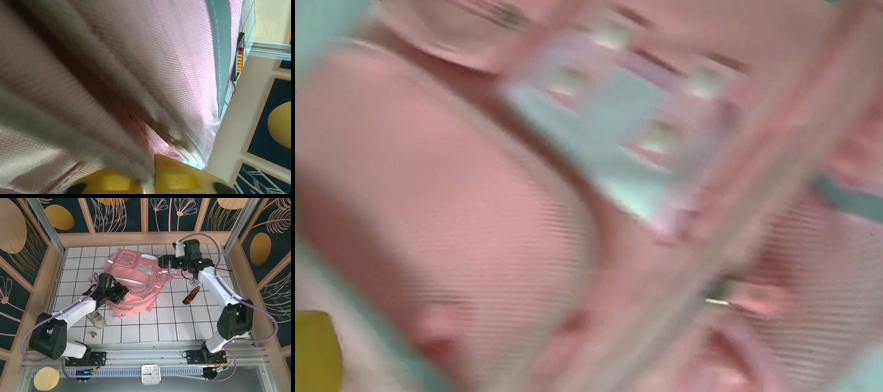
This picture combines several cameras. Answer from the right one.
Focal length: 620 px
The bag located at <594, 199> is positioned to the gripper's left.
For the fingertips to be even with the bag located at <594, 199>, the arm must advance 16 cm.
